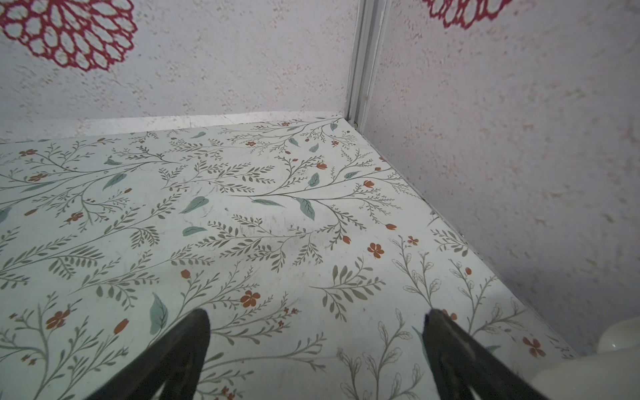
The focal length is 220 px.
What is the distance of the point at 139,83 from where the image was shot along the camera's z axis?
376mm

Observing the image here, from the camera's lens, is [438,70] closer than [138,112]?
Yes

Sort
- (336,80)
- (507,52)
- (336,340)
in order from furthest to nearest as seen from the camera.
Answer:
(336,80) > (507,52) > (336,340)

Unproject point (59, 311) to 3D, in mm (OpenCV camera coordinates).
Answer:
(-197, 84, 170)

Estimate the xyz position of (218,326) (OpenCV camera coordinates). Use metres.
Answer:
(-0.076, 0.094, 0.170)

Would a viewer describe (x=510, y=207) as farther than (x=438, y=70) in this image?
No

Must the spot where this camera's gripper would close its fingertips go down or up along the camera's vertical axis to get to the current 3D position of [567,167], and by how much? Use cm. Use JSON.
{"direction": "up", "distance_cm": 7.4}

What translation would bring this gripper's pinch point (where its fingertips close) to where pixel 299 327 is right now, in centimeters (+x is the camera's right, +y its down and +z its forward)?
(-1.3, 4.6, 7.9)

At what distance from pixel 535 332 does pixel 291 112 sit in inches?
18.57

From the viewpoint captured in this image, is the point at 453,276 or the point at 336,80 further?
the point at 336,80

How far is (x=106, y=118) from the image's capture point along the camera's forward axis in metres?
0.388

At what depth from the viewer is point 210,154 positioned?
0.340m

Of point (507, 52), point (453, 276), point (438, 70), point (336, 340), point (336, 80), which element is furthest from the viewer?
point (336, 80)

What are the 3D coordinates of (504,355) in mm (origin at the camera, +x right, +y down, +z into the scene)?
(140, 114, 168)

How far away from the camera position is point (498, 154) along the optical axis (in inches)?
10.14

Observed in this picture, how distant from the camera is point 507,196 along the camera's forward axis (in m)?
0.256

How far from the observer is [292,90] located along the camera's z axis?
1.517 ft

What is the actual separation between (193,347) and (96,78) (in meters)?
0.467

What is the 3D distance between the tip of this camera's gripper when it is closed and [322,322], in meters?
0.094

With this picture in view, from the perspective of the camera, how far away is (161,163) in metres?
0.315

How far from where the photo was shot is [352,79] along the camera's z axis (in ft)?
1.568

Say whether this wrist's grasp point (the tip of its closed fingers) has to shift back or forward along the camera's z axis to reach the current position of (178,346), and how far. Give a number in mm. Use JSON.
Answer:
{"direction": "back", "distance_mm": 20}

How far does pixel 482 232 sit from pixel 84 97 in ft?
2.060

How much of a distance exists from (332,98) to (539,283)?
44.1 centimetres

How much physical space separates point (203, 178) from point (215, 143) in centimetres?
8.7

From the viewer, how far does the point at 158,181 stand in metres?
0.286

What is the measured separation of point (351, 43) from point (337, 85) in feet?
0.251
